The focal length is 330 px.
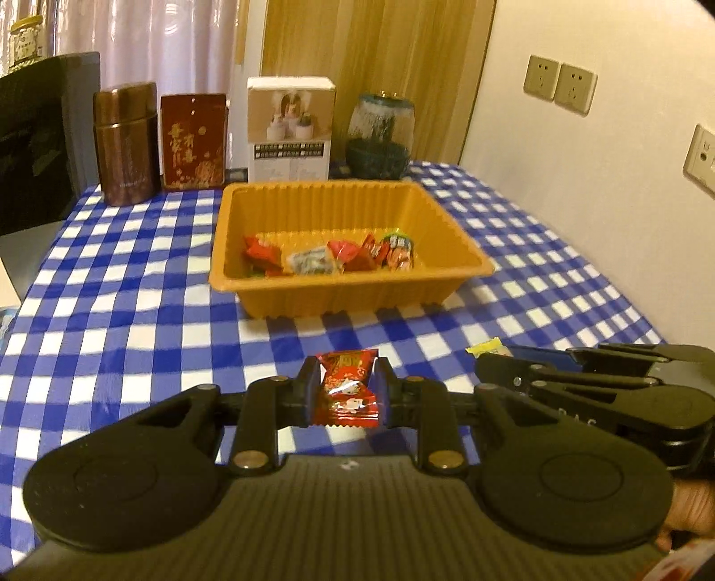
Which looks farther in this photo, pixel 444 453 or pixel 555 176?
pixel 555 176

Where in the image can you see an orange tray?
(340, 293)

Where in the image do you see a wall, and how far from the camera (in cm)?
[603,179], 44.6 cm

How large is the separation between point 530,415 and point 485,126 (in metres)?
0.797

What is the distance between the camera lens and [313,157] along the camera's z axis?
0.512m

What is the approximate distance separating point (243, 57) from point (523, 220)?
0.836m

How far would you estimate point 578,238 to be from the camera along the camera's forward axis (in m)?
0.525

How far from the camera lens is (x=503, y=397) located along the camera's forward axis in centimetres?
8.5

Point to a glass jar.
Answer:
[380,134]

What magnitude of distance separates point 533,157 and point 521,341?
18.10 inches

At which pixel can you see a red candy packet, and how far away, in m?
[346,398], 0.140 m

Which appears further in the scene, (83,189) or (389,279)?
(83,189)

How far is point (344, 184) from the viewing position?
1.448 ft

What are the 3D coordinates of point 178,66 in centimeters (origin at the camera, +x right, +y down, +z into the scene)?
(-69.3, -87.8, 102.0)

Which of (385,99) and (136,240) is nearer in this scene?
(136,240)

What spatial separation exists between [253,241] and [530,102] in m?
0.624

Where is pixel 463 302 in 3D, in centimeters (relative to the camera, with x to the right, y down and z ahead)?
(13.5, 2.4, 37.6)

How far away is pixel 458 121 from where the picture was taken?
723 mm

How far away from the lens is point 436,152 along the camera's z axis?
2.510 feet

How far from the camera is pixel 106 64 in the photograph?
86.4 cm

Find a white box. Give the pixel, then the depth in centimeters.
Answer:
(291, 130), 47.1 centimeters

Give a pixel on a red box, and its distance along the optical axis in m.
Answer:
(193, 141), 0.456 m

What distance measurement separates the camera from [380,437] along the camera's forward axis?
238 millimetres
